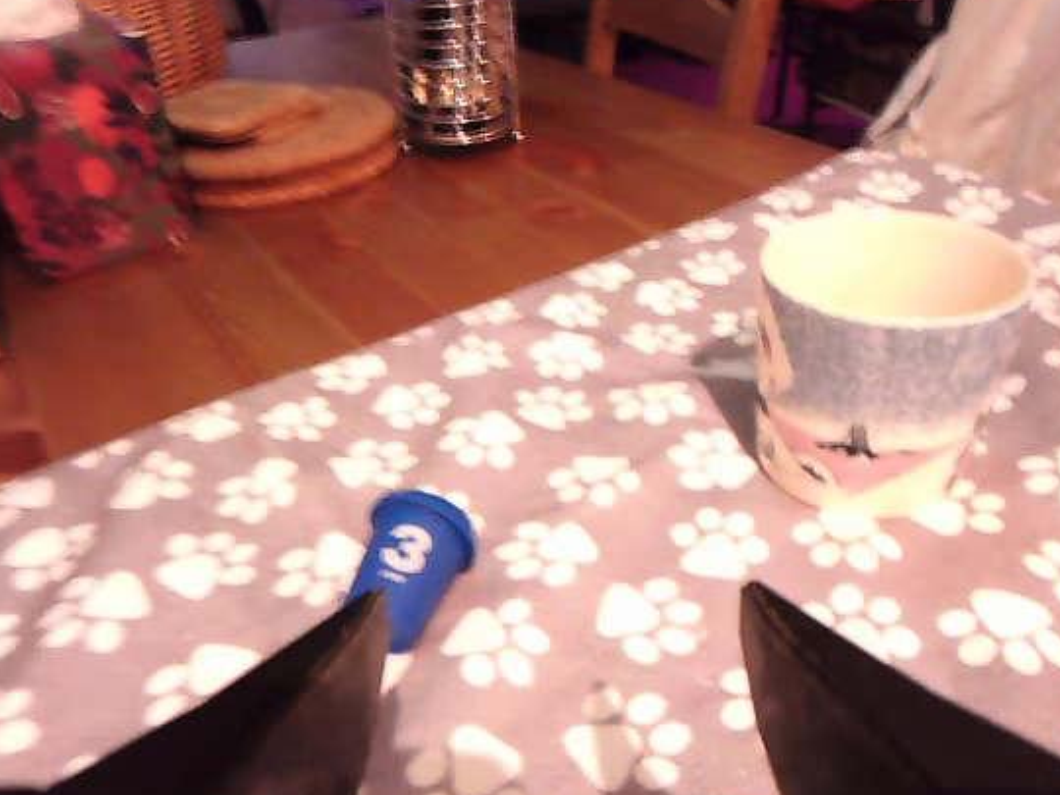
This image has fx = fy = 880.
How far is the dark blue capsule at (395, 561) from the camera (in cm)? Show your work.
True size ≈ 2.8 cm
Edges: (367, 542), (445, 595)
Apparent size = sqrt((445 - 367)^2 + (595 - 542)^2) = 94 px
Distance from the camera = focal length * true size / apparent size = 880 * 2.8 / 94 = 26.2 cm
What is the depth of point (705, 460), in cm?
32.9
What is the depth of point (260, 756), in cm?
8.5
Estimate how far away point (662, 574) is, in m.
0.28
